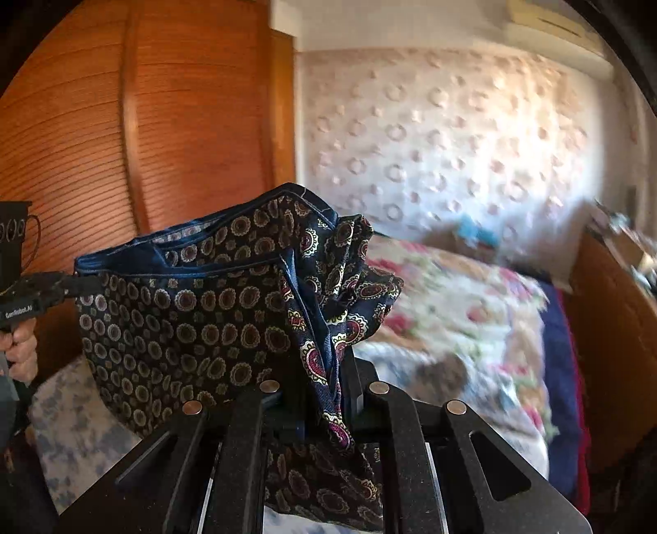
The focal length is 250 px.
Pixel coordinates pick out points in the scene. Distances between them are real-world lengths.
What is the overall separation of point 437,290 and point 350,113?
4.858ft

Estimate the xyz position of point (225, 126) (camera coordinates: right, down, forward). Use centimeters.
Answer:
(-40.5, -60.9, 87.4)

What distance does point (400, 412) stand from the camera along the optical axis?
6.7 cm

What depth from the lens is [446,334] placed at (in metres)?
0.687

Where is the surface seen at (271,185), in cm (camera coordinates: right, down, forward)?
(-25.9, -44.3, 122.7)

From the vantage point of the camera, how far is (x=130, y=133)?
551 mm

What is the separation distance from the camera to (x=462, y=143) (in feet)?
4.390

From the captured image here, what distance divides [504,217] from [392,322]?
52.51 inches

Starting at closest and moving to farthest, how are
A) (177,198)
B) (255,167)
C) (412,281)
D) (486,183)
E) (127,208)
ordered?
(127,208)
(177,198)
(412,281)
(255,167)
(486,183)

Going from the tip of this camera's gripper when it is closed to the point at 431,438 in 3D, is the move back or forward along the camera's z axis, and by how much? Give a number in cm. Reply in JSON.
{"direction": "back", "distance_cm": 6.8}

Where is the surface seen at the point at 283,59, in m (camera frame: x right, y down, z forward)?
(-0.309, -1.702, 1.473)

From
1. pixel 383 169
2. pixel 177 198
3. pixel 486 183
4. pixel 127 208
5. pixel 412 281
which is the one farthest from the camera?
pixel 383 169

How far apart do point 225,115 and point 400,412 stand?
1.131 meters

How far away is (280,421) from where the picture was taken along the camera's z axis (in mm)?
70

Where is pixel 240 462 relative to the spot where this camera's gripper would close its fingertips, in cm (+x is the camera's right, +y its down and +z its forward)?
(-2.1, 1.1, -8.2)

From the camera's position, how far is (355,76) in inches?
57.42

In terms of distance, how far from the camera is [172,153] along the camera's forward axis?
2.374ft

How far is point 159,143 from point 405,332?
1025mm

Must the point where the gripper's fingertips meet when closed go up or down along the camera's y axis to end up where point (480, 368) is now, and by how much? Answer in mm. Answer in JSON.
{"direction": "down", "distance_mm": 226}

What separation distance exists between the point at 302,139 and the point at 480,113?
143.3cm

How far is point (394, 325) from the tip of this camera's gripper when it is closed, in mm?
649

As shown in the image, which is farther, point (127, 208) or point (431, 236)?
point (431, 236)

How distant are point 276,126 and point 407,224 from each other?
1192 mm

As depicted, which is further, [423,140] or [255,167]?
[423,140]

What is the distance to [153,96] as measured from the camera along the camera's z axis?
0.559 metres

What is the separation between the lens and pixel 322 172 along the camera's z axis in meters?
2.010

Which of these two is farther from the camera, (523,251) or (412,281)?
(523,251)
